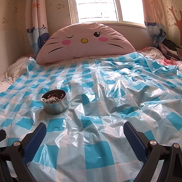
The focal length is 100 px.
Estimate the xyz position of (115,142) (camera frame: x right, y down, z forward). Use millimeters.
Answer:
(52, 108, 175)

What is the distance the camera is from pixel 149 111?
0.23 metres

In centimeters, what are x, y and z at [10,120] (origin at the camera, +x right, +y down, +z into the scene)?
(-31.1, 11.1, 25.7)

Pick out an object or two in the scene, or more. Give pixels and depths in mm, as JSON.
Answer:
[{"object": "large pink cat-face pillow", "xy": [84, 41], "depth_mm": 900}]

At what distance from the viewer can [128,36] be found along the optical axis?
1084mm

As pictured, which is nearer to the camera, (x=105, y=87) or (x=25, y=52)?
(x=105, y=87)

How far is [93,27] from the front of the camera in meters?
0.90

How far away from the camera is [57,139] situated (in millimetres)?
198

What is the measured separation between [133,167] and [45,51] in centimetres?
112.6

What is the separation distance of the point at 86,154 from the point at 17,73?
88.0 centimetres

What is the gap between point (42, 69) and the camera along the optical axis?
85.4 centimetres

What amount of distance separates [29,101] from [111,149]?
0.38m

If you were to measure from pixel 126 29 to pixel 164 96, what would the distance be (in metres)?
1.19

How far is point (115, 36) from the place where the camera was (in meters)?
0.90

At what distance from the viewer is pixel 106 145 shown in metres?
0.17

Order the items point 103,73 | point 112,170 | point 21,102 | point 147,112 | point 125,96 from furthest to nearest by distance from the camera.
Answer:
1. point 103,73
2. point 21,102
3. point 125,96
4. point 147,112
5. point 112,170

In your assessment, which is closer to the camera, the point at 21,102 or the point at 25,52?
the point at 21,102

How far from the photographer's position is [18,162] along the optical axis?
0.04 metres
